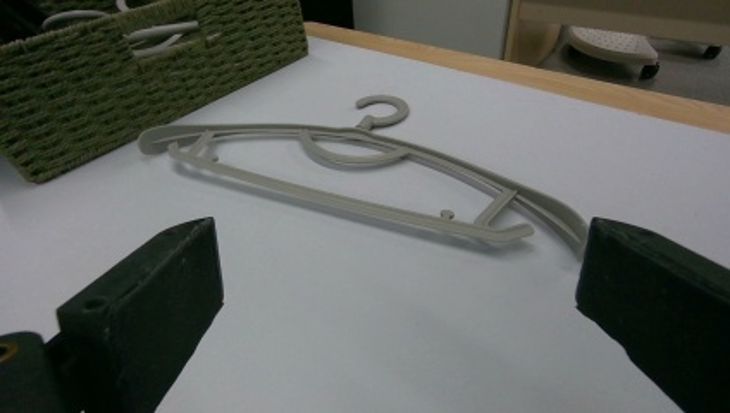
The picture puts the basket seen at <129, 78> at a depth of 39.4 centimeters.
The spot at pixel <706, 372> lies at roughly 6.5 centimeters from the camera.
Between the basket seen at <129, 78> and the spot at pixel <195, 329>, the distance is 41.3 centimeters.
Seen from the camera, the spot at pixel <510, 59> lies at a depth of 144.7 centimeters.
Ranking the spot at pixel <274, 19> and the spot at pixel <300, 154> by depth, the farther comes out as the spot at pixel <274, 19>.
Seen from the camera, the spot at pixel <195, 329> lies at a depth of 8.1 centimeters.
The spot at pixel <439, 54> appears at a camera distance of 53.2 centimeters.
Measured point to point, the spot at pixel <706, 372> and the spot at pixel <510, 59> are 159.4 centimeters apart.
